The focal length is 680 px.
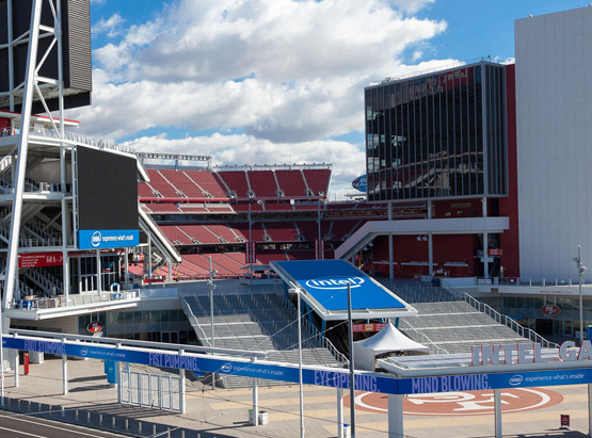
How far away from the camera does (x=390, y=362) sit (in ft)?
109

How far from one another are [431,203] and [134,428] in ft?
165

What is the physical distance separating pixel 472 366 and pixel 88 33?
44.1 metres

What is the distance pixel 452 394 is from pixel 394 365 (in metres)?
13.4

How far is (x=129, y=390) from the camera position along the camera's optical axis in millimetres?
41560

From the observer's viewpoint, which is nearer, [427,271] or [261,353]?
[261,353]

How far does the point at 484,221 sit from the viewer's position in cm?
7198

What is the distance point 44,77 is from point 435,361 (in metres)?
42.9

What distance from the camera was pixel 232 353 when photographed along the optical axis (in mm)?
38859

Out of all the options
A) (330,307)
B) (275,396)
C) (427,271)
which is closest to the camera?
(275,396)

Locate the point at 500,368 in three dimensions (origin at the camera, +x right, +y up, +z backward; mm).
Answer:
(9568, -6955, -33041)

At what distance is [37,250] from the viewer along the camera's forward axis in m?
55.2

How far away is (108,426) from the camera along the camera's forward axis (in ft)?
120

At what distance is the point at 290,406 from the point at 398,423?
33.1ft

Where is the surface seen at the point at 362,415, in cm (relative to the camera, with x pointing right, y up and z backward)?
(369, -1101, -3947)

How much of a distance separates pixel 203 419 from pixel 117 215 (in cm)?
2677

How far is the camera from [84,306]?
55.2 metres

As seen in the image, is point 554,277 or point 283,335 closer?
point 283,335

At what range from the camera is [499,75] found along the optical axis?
71.4 meters

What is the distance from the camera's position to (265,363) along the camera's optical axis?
35.1 meters

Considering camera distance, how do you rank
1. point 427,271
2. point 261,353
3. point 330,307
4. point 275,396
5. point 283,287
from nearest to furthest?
point 261,353 → point 275,396 → point 330,307 → point 283,287 → point 427,271

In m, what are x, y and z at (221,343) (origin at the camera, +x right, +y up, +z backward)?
(-5.79, -9.59, -53.03)

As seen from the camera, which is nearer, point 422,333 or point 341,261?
point 422,333
